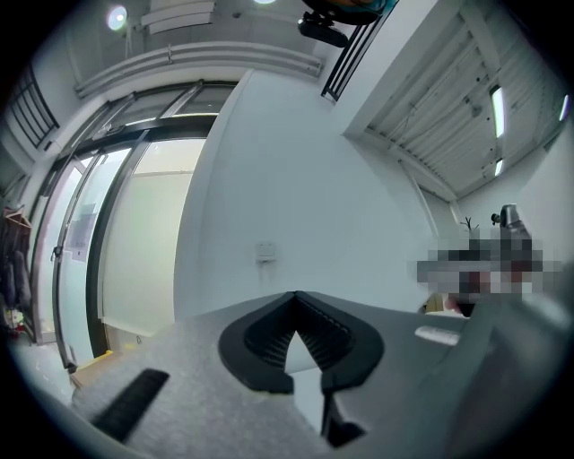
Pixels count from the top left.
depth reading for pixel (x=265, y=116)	90.3 cm.
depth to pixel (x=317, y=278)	58.0 cm.
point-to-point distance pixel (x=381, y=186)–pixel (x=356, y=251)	71.5 cm.
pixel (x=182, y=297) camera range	38.7 cm.
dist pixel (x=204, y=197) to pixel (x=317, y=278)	62.5 cm.
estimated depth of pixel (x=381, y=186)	99.5 cm.
